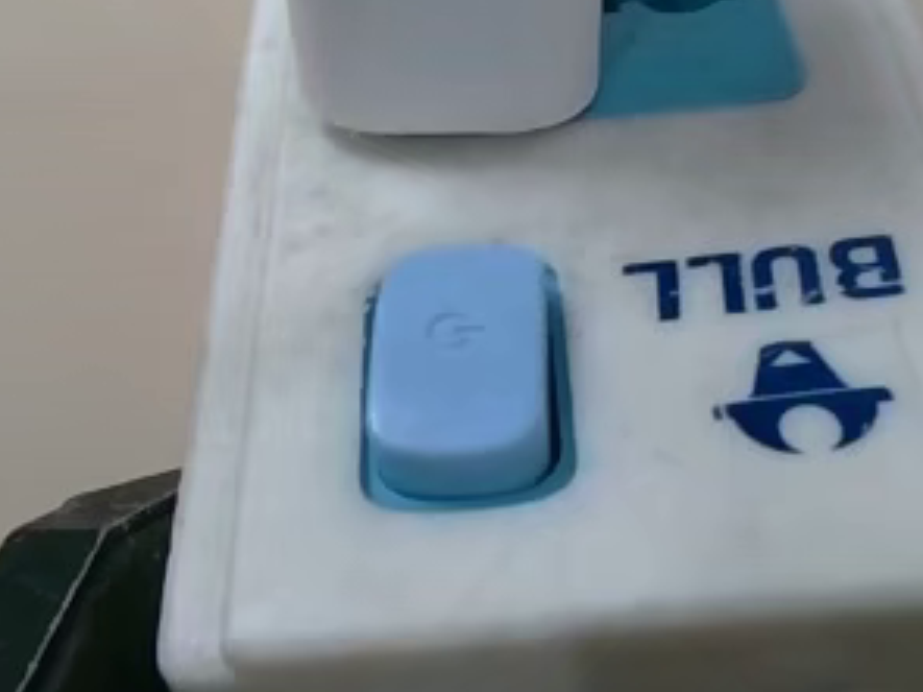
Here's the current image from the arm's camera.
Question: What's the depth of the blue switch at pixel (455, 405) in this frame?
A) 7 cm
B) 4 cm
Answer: A

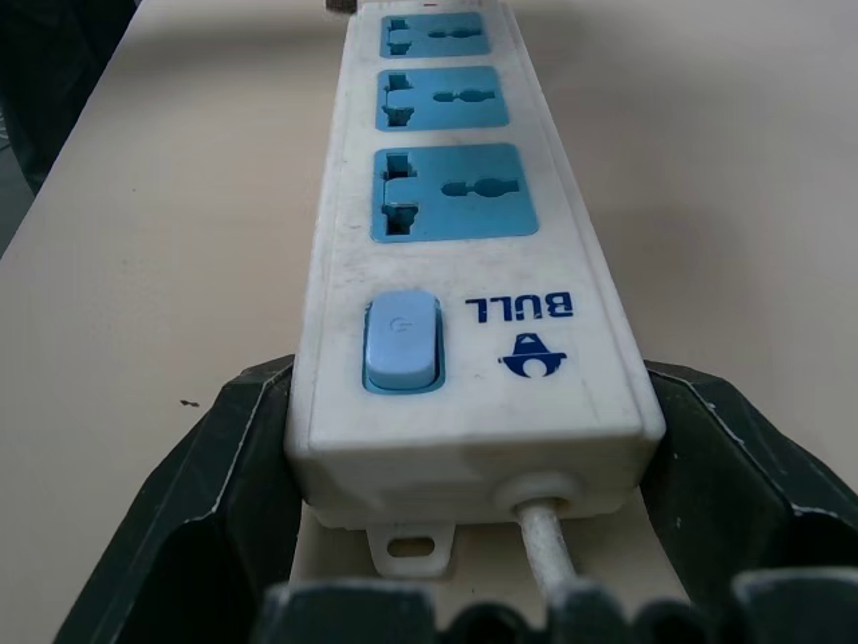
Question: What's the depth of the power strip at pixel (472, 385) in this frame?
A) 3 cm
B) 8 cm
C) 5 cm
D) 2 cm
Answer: B

